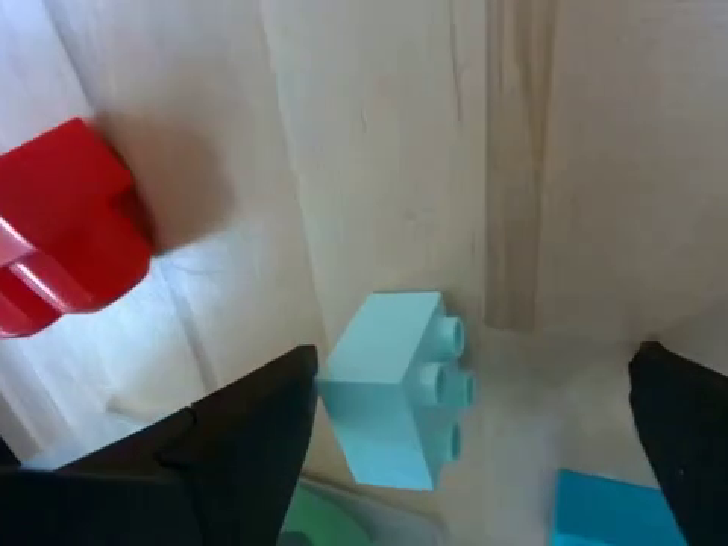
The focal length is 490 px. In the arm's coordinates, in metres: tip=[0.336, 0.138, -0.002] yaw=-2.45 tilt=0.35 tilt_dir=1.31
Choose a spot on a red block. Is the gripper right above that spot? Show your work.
Red block: pixel (41, 228)
Going straight down, the gripper lands at: (471, 363)
Offset right in the image ≈ -0.090 m
Offset up in the image ≈ 0.029 m
Image right, in the arm's axes = (cos(yaw), sin(yaw)) = (cos(-2.45), sin(-2.45)) = (-0.770, -0.638)
Image up, in the arm's axes = (-sin(yaw), cos(yaw)) = (0.638, -0.770)
Move = offset right * image right + offset up * image up = -0.090 * (-0.770, -0.638) + 0.029 * (0.638, -0.770) = (0.088, 0.035) m
New position = tip + move = (0.336, 0.138) + (0.088, 0.035) = (0.424, 0.173) m
Length of the move = sqrt(0.088^2 + 0.035^2) = 0.095 m
Lined up (within 0.02 m)? 0.095 >= 0.02, so no
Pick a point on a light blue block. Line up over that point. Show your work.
Light blue block: pixel (390, 385)
Going straight down, the gripper lands at: (471, 363)
Offset right in the image ≈ -0.011 m
Offset up in the image ≈ 0.009 m (as if seen from straight overhead; perspective puts the point's pixel below the landing spot)
Image right, in the arm's axes = (cos(yaw), sin(yaw)) = (cos(-2.45), sin(-2.45)) = (-0.770, -0.638)
Image up, in the arm's axes = (-sin(yaw), cos(yaw)) = (0.638, -0.770)
Move = offset right * image right + offset up * image up = -0.011 * (-0.770, -0.638) + 0.009 * (0.638, -0.770) = (0.014, 0.000) m
New position = tip + move = (0.336, 0.138) + (0.014, 0.000) = (0.350, 0.138) m
Length of the move = sqrt(0.014^2 + 0.000^2) = 0.014 m
Lined up already (within 0.02 m)? 0.014 < 0.02, so yes
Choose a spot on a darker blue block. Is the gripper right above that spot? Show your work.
Darker blue block: pixel (613, 508)
Going straight down, the gripper lands at: (471, 363)
Offset right in the image ≈ 0.038 m
Offset up in the image ≈ -0.042 m
Image right, in the arm's axes = (cos(yaw), sin(yaw)) = (cos(-2.45), sin(-2.45)) = (-0.770, -0.638)
Image up, in the arm's axes = (-sin(yaw), cos(yaw)) = (0.638, -0.770)
Move = offset right * image right + offset up * image up = 0.038 * (-0.770, -0.638) + (-0.042) * (0.638, -0.770) = (-0.056, 0.008) m
New position = tip + move = (0.336, 0.138) + (-0.056, 0.008) = (0.280, 0.146) m
Length of the move = sqrt((-0.056)^2 + 0.008^2) = 0.057 m
Lined up (within 0.02 m)? 0.057 >= 0.02, so no
